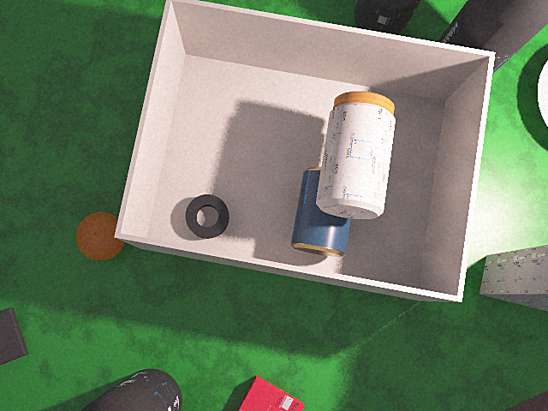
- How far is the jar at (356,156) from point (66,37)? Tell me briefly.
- Somewhere around 48.2cm.
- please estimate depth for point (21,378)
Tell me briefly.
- 82.5cm from the camera.
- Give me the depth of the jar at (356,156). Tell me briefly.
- Roughly 72.8cm from the viewpoint.
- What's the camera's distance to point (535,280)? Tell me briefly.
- Roughly 70.6cm.
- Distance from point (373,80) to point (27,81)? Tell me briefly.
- Roughly 50.6cm.
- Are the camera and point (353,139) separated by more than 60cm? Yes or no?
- yes
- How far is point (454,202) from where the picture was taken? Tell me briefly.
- 77.1cm or so.
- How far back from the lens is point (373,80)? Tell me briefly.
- 87.6cm from the camera.
